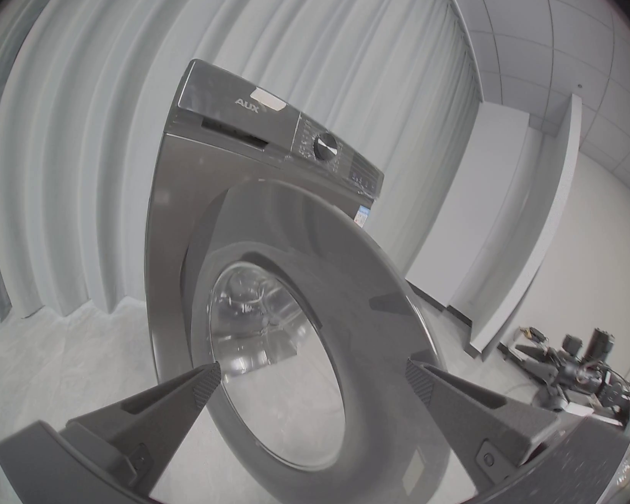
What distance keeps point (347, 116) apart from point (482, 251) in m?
2.415

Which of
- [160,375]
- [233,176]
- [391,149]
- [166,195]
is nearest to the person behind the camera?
[166,195]

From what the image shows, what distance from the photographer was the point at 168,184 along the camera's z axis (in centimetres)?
26.0

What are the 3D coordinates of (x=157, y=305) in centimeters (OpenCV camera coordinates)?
(-31.9, 10.4, 32.6)

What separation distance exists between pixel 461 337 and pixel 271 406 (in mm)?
2211

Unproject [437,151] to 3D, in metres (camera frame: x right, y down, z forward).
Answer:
(1.158, -0.967, 1.609)

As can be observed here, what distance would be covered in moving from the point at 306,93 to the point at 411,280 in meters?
2.544

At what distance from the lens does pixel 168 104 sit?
1.519 ft

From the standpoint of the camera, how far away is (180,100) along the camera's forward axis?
206 millimetres

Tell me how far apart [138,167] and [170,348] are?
596mm

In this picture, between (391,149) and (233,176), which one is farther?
(391,149)

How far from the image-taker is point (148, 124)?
0.462 metres

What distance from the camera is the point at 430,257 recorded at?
247.2 centimetres

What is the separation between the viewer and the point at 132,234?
0.585 meters

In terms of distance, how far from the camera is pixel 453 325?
6.642 feet

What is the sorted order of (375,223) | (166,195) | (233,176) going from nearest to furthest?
(166,195)
(233,176)
(375,223)

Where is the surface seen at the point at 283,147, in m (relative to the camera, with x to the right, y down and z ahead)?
(-0.057, -0.197, 0.347)

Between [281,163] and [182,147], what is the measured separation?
0.594ft

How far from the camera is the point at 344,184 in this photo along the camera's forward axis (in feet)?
1.648

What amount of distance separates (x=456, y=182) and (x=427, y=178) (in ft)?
3.015

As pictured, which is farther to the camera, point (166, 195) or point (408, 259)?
point (408, 259)

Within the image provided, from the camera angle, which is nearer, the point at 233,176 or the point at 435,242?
the point at 233,176

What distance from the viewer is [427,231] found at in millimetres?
2476
